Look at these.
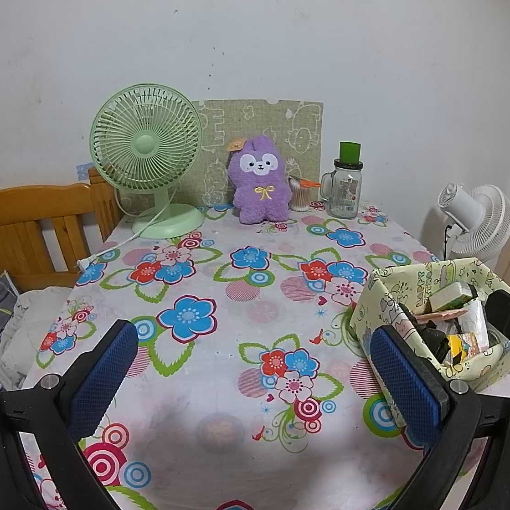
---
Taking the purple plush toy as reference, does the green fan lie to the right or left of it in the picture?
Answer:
left
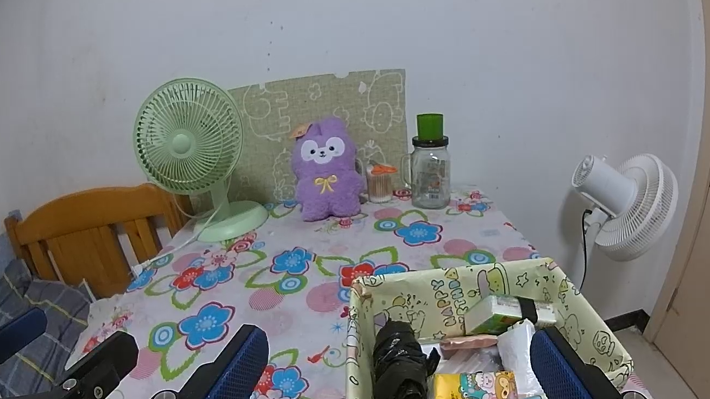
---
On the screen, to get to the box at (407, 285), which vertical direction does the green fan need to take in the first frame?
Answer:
down
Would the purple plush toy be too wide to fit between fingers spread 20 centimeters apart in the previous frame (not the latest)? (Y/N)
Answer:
N
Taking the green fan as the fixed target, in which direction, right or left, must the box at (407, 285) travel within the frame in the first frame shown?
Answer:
left
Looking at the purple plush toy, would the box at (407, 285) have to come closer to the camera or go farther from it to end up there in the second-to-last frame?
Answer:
farther
